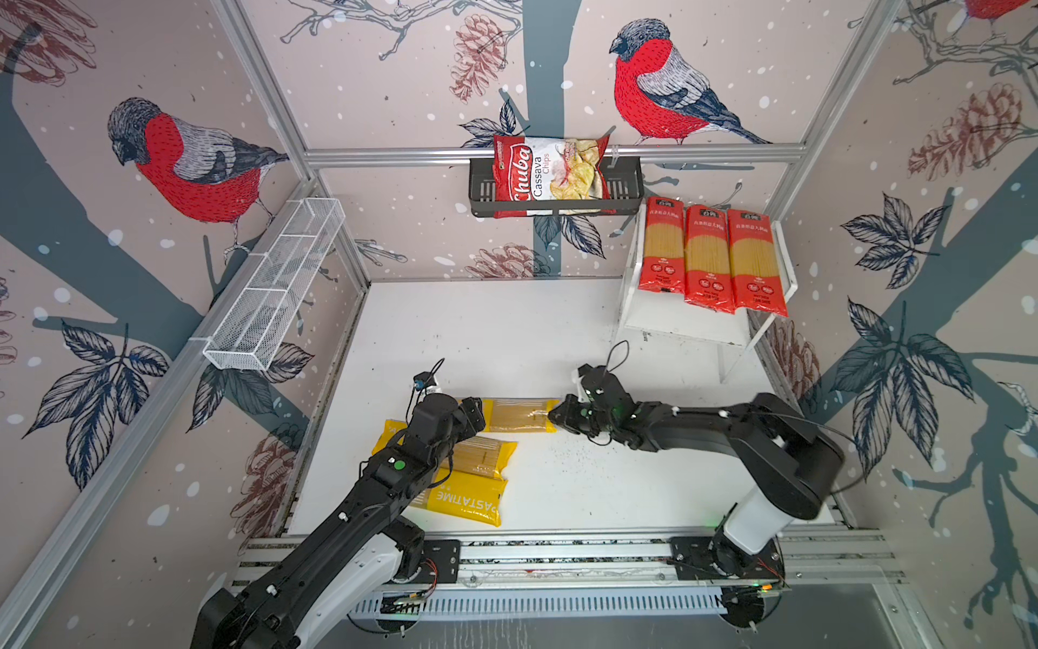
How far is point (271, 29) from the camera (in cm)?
76.6
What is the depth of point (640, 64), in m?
0.83
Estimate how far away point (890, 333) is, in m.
0.73
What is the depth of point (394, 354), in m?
1.09
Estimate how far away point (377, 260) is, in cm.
122.7
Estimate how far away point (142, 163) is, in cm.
58.9
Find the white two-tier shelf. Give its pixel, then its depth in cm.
(735, 333), 90.1 cm
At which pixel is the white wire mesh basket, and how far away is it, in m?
(244, 338), 0.707 m
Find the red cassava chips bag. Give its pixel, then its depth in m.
(524, 167), 0.885 m
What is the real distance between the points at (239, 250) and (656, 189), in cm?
97.9
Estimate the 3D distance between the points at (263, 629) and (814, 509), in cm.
60.1
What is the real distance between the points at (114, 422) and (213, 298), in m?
0.24
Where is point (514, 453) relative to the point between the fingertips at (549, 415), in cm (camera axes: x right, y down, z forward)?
-7.9, 8.1, -1.7
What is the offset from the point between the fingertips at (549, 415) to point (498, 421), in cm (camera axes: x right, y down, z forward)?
-11.7, 1.8, 1.3
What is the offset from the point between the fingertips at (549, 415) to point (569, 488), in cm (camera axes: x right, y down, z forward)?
4.0, 14.3, -5.3
